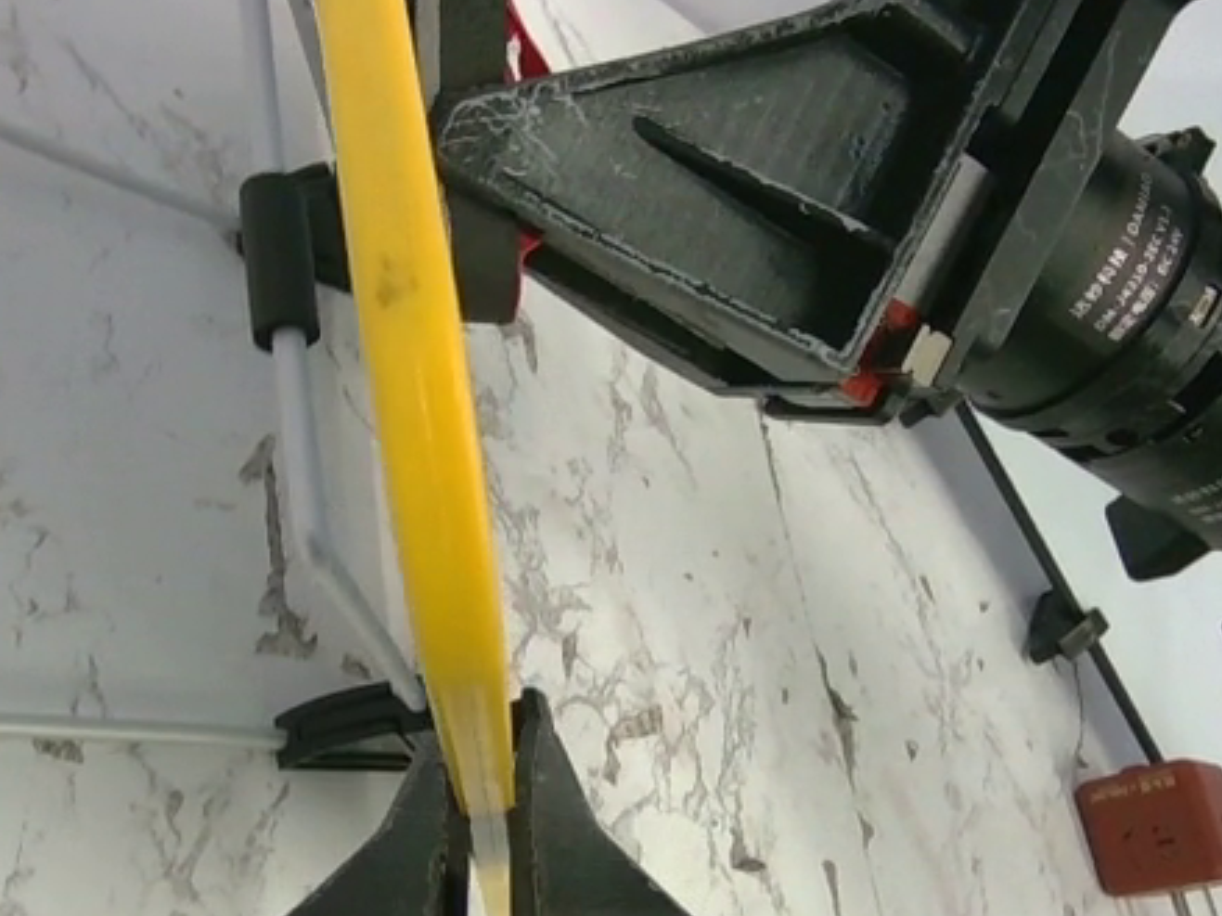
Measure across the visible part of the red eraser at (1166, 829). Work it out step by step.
Actual size ≈ 5.7 cm
Opposite edges: (1157, 767), (1175, 888)
Size in the image = sqrt((1175 - 1157)^2 + (888 - 767)^2) = 122 px
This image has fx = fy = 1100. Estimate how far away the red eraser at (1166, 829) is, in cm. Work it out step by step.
Distance from the camera = focal length * actual size / size in the image = 1100 * 5.7 / 122 = 51.4 cm
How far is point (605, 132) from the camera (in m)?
0.184
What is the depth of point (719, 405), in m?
0.453
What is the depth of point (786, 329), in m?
0.186
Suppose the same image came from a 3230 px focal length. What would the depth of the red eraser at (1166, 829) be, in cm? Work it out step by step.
Distance from the camera = focal length * actual size / size in the image = 3230 * 5.7 / 122 = 150.9 cm
